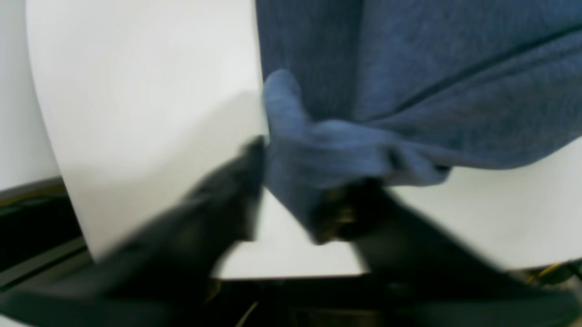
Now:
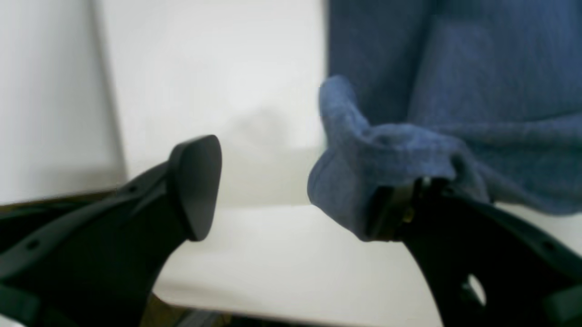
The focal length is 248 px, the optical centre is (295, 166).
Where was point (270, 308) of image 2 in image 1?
[234, 273]
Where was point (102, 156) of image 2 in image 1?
[30, 135]
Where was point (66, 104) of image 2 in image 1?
out of view
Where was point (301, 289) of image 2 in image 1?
[262, 249]
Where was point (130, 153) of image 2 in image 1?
[56, 126]
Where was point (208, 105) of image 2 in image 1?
[126, 53]
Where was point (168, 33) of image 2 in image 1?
out of view
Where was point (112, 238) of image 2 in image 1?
on the gripper
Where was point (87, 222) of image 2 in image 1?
on the gripper
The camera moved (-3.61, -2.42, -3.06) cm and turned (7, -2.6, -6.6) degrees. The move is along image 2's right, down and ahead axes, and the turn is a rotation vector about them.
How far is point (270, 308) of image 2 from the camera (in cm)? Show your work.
Same point in image 1: (234, 273)
Lens distortion: small
Without the rotation = (234, 273) rotated by (-7, 2.6, 6.6) degrees = (228, 302)
Disparity in x = 228 − 270 = -42 px
Pixels from centre = 228 − 295 = -67 px
Depth = (focal length × move right − pixels from centre × move ahead) ÷ disparity = (248 × (-3.61) − (-67) × (-3.06)) ÷ (-42) = (-895.28 − 205.02) ÷ (-42) = -1100.3 ÷ (-42) = 26.2 cm
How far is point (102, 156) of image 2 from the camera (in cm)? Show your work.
Same point in image 1: (30, 135)
Lens distortion: too large to triangulate
Depth ≈ 36.1 cm
